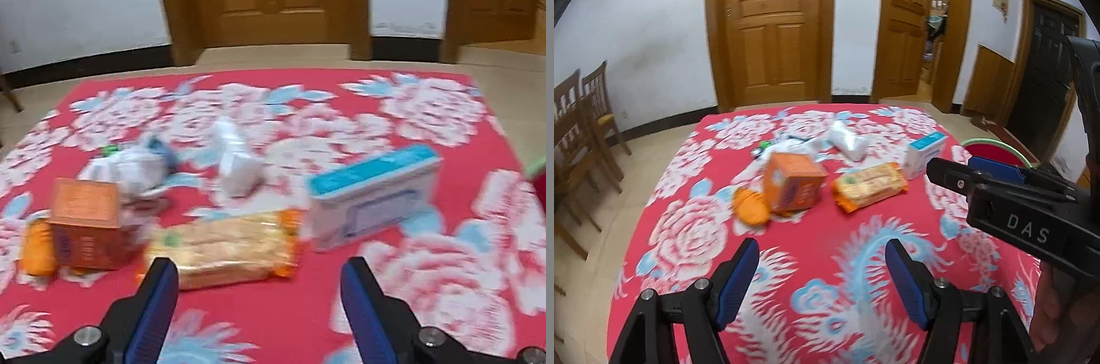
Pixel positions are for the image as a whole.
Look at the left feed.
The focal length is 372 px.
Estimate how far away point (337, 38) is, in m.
1.791
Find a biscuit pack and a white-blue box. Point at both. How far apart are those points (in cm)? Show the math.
Biscuit pack: pixel (232, 247), depth ≈ 22.0 cm
White-blue box: pixel (372, 199), depth ≈ 21.6 cm
Offset in the image plane ≈ 8.8 cm
Depth offset = 22.0 - 21.6 = 0.4 cm
Straight-line distance = √(offset in the image plane² + depth offset²) = √(8.8² + 0.4²) = 8.8 cm
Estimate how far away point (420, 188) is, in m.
0.226
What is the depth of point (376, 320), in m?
0.086
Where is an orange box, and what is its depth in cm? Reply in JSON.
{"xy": [90, 223], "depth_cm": 21.1}
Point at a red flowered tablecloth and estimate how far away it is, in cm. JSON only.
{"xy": [256, 355], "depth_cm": 18.4}
